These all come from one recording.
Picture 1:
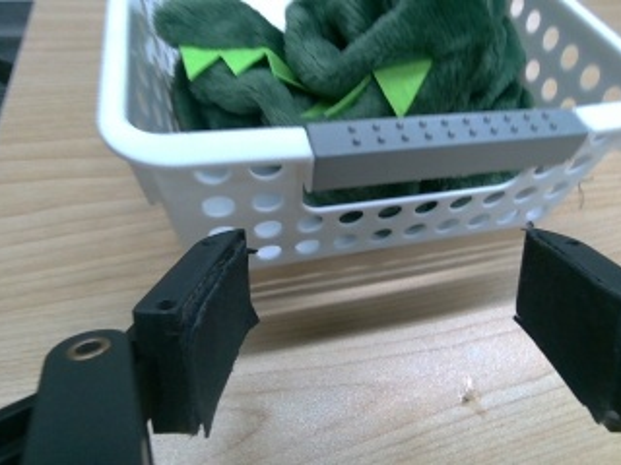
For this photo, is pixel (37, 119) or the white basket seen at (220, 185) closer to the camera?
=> the white basket seen at (220, 185)
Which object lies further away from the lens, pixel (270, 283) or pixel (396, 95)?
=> pixel (270, 283)
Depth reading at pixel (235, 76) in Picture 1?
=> 15.9 centimetres
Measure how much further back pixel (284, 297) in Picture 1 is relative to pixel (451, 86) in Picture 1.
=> 3.9 centimetres
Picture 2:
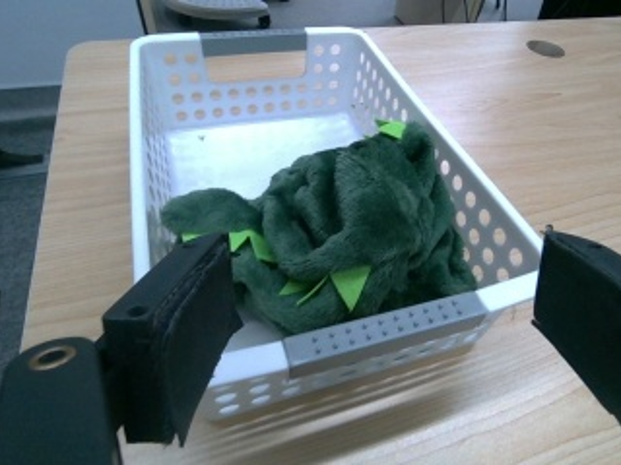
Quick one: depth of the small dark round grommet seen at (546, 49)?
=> 51.3 centimetres
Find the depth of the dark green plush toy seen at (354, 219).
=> 16.9 centimetres
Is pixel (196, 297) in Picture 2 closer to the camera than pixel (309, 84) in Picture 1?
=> yes
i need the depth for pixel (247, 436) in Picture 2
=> 19.9 centimetres
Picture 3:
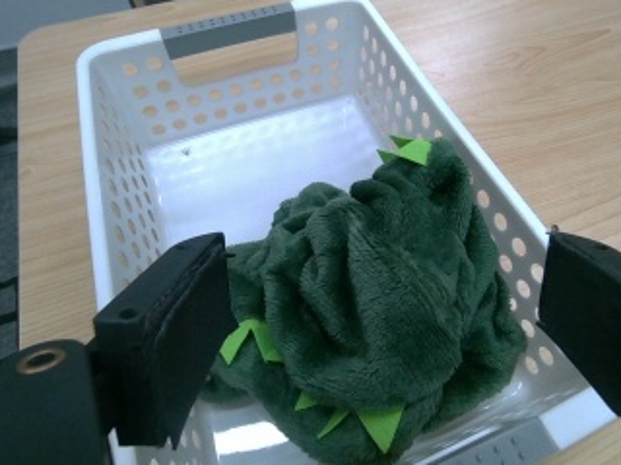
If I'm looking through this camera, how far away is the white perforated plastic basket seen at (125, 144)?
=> 25.5 centimetres
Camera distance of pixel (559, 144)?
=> 28.6 centimetres
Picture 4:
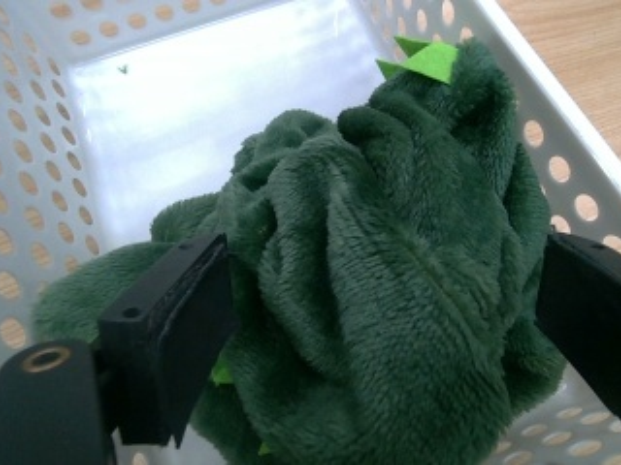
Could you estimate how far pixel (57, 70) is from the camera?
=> 21.3 centimetres
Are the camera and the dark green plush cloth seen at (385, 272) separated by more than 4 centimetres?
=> yes
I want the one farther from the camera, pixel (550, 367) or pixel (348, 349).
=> pixel (550, 367)
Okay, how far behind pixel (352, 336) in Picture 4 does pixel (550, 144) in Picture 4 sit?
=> 3.9 centimetres
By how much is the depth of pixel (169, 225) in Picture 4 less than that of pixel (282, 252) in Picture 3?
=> 2.6 centimetres
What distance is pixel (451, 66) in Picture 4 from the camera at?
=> 12.8 centimetres
